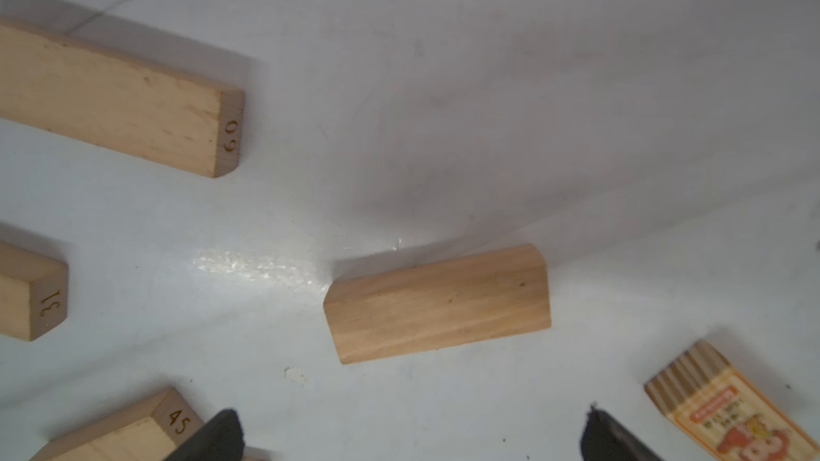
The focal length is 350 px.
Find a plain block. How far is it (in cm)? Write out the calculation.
Pixel: (75, 89)
Edge pixels: (73, 137), (100, 47)
Size in the image = √((100 − 73)² + (137 − 47)²) = 94 px
True size ≈ 2.6 cm
Distance = focal length × true size / size in the image = 350 × 2.6 / 94 = 9.7 cm
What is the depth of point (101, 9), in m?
0.105
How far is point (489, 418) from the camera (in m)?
0.152
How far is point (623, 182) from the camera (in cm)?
11.7
